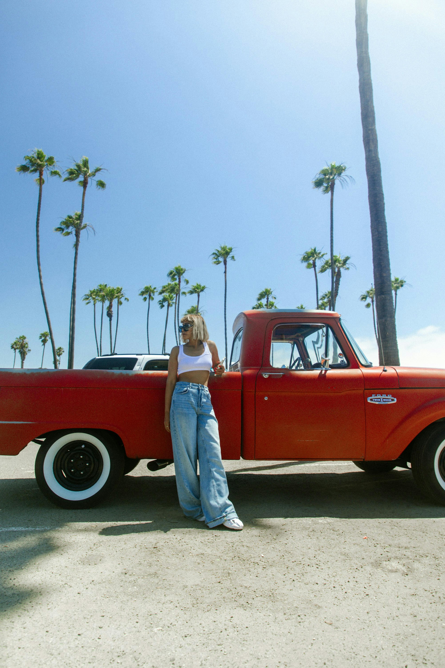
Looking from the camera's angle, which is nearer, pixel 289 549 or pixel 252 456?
pixel 289 549

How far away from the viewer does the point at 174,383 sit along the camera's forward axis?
390 centimetres

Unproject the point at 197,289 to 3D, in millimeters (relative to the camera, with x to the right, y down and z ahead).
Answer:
(-3329, -5800, 54562)

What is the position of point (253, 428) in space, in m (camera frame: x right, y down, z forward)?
(0.30, 0.92, 4.05)

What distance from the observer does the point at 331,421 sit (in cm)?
406

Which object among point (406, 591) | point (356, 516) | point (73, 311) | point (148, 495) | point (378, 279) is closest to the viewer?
point (406, 591)

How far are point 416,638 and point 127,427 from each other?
9.11 feet

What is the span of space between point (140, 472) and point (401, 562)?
4.10 metres

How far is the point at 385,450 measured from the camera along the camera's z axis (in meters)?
4.10

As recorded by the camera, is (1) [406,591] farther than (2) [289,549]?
No

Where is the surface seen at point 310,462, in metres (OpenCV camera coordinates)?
(1.41, 2.06, 6.69)

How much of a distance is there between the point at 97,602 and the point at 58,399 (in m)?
2.09

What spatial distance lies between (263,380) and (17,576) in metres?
2.50

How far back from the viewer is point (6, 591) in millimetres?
2369

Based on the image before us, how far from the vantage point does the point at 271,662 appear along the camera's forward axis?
1822mm

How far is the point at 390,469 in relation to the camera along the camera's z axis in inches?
232

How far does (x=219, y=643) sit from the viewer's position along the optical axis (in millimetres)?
1944

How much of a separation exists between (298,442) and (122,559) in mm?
1909

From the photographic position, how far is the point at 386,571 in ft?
9.00

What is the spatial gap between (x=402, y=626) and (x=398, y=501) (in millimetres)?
2467

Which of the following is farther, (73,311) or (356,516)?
(73,311)

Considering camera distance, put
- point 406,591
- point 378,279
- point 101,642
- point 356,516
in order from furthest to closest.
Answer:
point 378,279
point 356,516
point 406,591
point 101,642

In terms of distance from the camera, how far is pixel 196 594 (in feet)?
7.89
